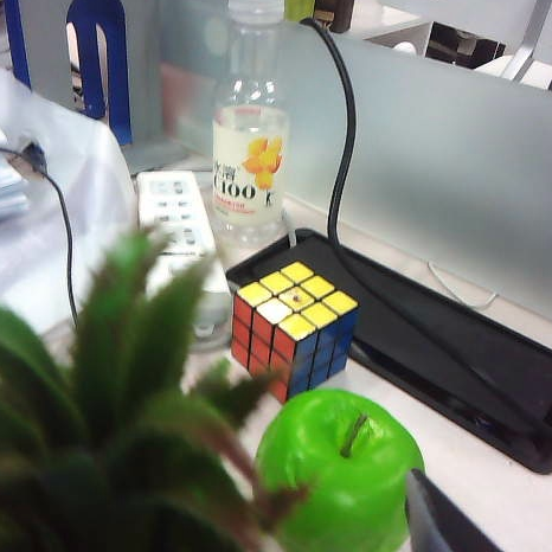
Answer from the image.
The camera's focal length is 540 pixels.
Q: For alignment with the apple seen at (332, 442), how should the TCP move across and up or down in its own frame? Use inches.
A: Right by 1.8 inches, down by 4.5 inches.
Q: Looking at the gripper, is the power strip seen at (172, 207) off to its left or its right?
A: Left.
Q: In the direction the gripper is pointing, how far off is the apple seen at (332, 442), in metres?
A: ~0.106 metres.
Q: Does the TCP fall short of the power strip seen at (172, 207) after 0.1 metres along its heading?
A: Yes.
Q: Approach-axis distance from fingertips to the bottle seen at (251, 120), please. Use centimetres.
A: ~35.5 centimetres.
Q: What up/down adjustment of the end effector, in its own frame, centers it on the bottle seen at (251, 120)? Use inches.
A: Down by 1.6 inches.
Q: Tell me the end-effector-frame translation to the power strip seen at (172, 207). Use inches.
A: Left by 2.4 inches, down by 4.5 inches, forward by 13.7 inches.
